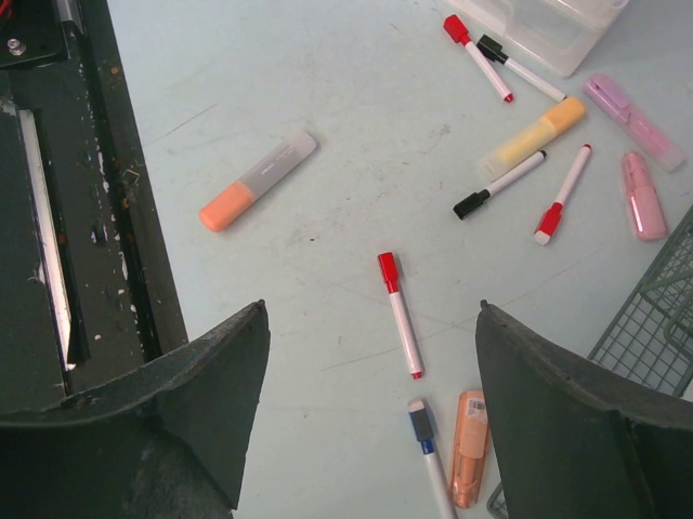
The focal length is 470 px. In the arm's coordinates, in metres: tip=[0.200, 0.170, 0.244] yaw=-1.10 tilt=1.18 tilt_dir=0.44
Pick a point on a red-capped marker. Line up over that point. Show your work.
Red-capped marker: pixel (387, 258)
Spot straight below the gripper: (350, 362)
Gap right in the picture ~ 0.029 m
Gap up in the picture ~ 0.083 m
Picture right, in the arm's axes = (cos(yaw), sin(yaw)) = (cos(-1.10), sin(-1.10)) = (0.454, -0.891)
Picture up, in the arm's axes = (-sin(yaw), cos(yaw)) = (0.891, 0.454)
Move = gap right * picture right + gap up * picture up = 0.029 * (0.454, -0.891) + 0.083 * (0.891, 0.454) = (0.087, 0.012) m
Target = tip + move = (0.200, 0.170) + (0.087, 0.012) = (0.287, 0.182) m
Length of the move = sqrt(0.087**2 + 0.012**2) = 0.088 m
Lined up to begin with (within 0.02 m)? 0.088 >= 0.02, so no
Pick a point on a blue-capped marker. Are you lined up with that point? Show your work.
Blue-capped marker: pixel (415, 406)
Spot straight below the gripper: (350, 362)
Gap right in the picture ~ 0.050 m
Gap up in the picture ~ -0.033 m
Picture right, in the arm's axes = (cos(yaw), sin(yaw)) = (cos(-1.10), sin(-1.10)) = (0.454, -0.891)
Picture up, in the arm's axes = (-sin(yaw), cos(yaw)) = (0.891, 0.454)
Move = gap right * picture right + gap up * picture up = 0.050 * (0.454, -0.891) + (-0.033) * (0.891, 0.454) = (-0.007, -0.060) m
Target = tip + move = (0.200, 0.170) + (-0.007, -0.060) = (0.193, 0.110) m
Length of the move = sqrt((-0.007)**2 + (-0.060)**2) = 0.060 m
Lined up (within 0.02 m)? 0.060 >= 0.02, so no
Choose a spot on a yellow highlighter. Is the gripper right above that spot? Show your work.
Yellow highlighter: pixel (569, 112)
Spot straight below the gripper: (350, 362)
Gap right in the picture ~ 0.199 m
Gap up in the picture ~ 0.225 m
Picture right, in the arm's axes = (cos(yaw), sin(yaw)) = (cos(-1.10), sin(-1.10)) = (0.454, -0.891)
Picture up, in the arm's axes = (-sin(yaw), cos(yaw)) = (0.891, 0.454)
Move = gap right * picture right + gap up * picture up = 0.199 * (0.454, -0.891) + 0.225 * (0.891, 0.454) = (0.291, -0.075) m
Target = tip + move = (0.200, 0.170) + (0.291, -0.075) = (0.491, 0.095) m
Length of the move = sqrt(0.291**2 + (-0.075)**2) = 0.301 m
Lined up (within 0.02 m)? 0.301 >= 0.02, so no
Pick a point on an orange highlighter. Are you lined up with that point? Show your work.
Orange highlighter: pixel (285, 157)
Spot straight below the gripper: (350, 362)
Gap right in the picture ~ -0.060 m
Gap up in the picture ~ 0.174 m
Picture right, in the arm's axes = (cos(yaw), sin(yaw)) = (cos(-1.10), sin(-1.10)) = (0.454, -0.891)
Picture up, in the arm's axes = (-sin(yaw), cos(yaw)) = (0.891, 0.454)
Move = gap right * picture right + gap up * picture up = -0.060 * (0.454, -0.891) + 0.174 * (0.891, 0.454) = (0.128, 0.132) m
Target = tip + move = (0.200, 0.170) + (0.128, 0.132) = (0.328, 0.302) m
Length of the move = sqrt(0.128**2 + 0.132**2) = 0.184 m
Lined up (within 0.02 m)? 0.184 >= 0.02, so no
